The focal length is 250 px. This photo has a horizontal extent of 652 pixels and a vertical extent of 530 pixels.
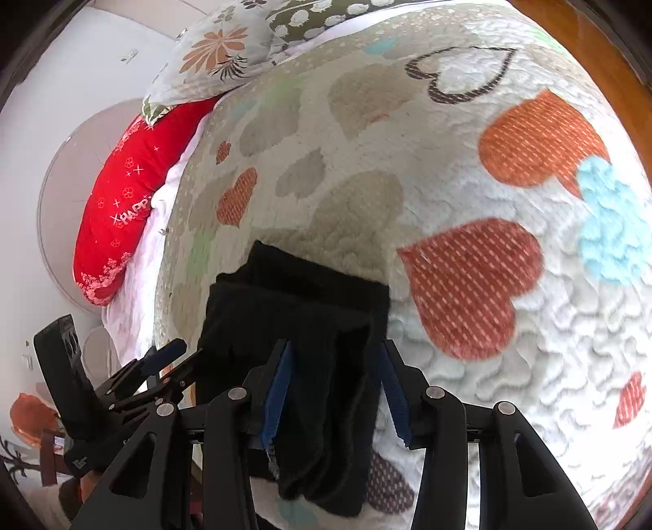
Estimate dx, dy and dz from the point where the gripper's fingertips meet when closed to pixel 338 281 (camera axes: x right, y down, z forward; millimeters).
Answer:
(4, -36, 61)

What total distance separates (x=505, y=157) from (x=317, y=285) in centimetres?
17.2

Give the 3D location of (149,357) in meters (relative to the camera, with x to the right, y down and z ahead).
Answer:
(-0.186, 0.078, 0.197)

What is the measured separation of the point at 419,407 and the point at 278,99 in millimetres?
402

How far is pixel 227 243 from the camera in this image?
0.302m

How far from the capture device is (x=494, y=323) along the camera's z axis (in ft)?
0.414

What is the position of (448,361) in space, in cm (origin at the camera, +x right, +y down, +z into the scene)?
(7.3, 5.0, 13.9)

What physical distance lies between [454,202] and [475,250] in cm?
3.6

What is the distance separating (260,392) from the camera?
0.078m

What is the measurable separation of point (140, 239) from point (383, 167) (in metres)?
0.870

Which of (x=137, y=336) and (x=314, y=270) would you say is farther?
(x=137, y=336)

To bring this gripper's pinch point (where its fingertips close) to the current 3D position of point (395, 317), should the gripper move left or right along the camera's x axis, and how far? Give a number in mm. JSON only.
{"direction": "right", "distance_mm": 42}

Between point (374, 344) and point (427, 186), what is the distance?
116 mm

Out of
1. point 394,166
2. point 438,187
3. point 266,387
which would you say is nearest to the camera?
point 266,387

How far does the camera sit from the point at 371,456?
15.3cm

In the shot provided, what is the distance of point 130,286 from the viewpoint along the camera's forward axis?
67.4 centimetres

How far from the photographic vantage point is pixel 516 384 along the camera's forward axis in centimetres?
11.3

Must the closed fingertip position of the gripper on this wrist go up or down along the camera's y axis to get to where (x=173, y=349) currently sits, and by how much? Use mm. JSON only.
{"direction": "down", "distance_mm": 36}

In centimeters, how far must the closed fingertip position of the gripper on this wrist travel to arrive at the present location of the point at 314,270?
8.8

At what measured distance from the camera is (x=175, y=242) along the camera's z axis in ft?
1.390

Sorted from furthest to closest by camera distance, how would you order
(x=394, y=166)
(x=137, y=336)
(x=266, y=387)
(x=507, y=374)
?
1. (x=137, y=336)
2. (x=394, y=166)
3. (x=507, y=374)
4. (x=266, y=387)

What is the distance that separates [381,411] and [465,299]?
96mm

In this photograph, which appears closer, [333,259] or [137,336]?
[333,259]

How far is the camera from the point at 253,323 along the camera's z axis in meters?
0.176

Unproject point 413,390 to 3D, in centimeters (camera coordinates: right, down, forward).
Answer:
(2.8, 3.8, 7.7)

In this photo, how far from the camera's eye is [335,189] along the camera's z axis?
0.213 metres
